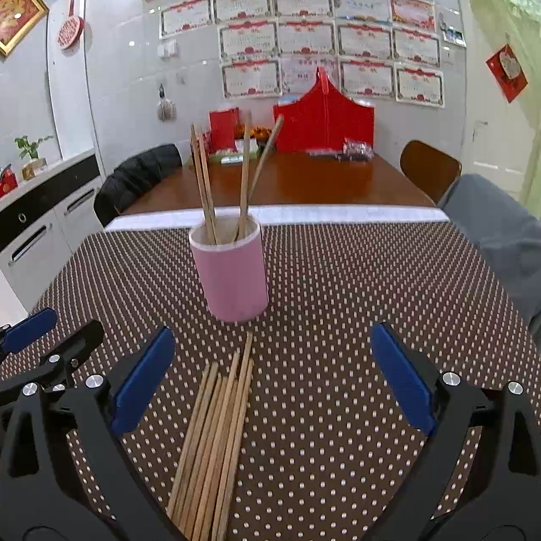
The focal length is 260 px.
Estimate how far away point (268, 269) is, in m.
0.39
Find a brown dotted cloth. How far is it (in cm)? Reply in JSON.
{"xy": [329, 446], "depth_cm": 18.0}
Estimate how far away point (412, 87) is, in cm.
95.0
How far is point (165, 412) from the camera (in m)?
0.21
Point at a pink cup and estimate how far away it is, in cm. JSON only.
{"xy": [233, 277], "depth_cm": 27.5}
